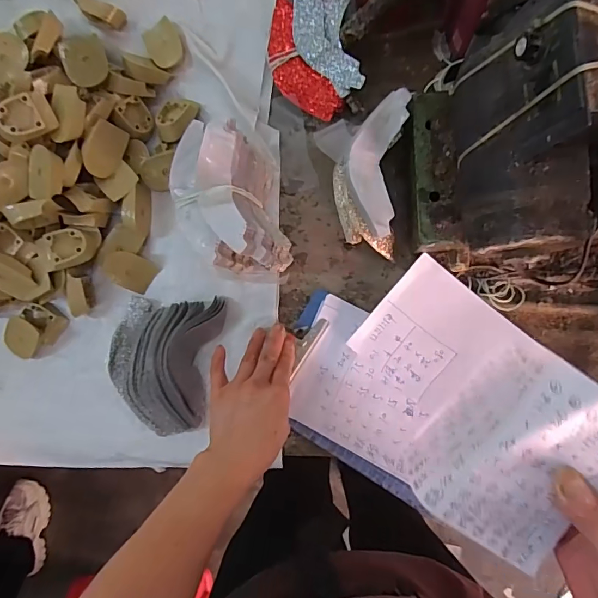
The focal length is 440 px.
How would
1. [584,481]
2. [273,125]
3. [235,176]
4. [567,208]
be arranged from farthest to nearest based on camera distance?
[273,125]
[235,176]
[567,208]
[584,481]

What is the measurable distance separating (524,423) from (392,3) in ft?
1.288

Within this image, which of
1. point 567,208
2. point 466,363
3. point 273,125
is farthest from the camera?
point 273,125

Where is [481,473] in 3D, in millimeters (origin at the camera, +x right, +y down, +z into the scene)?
(117, 112, 280)

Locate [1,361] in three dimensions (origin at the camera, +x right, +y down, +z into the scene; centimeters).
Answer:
(-36.3, 7.6, 53.2)

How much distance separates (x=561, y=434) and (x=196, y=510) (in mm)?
259

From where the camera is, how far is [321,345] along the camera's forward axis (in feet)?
1.583

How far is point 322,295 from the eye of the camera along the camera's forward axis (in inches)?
19.33

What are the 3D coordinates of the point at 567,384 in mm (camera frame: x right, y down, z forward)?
(159, 51, 259)

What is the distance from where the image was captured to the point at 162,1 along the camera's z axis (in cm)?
53.2

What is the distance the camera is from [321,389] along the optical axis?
0.477 metres

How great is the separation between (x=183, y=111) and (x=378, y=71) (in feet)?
0.749

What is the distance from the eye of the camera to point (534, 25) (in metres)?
0.276

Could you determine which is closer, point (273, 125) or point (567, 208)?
point (567, 208)

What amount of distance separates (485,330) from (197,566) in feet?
1.121

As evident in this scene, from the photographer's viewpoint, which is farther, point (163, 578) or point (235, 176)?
point (235, 176)

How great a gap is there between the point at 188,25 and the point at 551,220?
465mm

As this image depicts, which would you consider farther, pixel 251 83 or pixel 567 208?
pixel 251 83

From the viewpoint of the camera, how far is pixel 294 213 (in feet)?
1.646

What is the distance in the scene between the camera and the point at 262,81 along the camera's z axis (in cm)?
51.1

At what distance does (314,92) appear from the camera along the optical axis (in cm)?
48.7

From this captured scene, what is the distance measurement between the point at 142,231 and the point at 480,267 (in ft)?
1.253

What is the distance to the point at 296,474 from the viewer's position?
2.350ft
